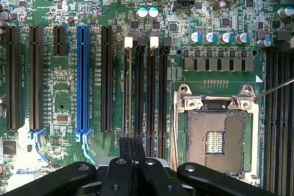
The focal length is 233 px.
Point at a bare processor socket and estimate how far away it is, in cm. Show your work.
Position in the image: (214, 136)
Opposite edges: (173, 132), (258, 134)
Size in the image = sqrt((258 - 173)^2 + (134 - 132)^2) = 85 px
Physical size: about 7.6 cm
Depth = focal length * physical size / size in the image = 233 * 7.6 / 85 = 20.8 cm
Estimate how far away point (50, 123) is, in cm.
20.6
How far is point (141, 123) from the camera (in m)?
0.202
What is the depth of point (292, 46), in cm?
18.5
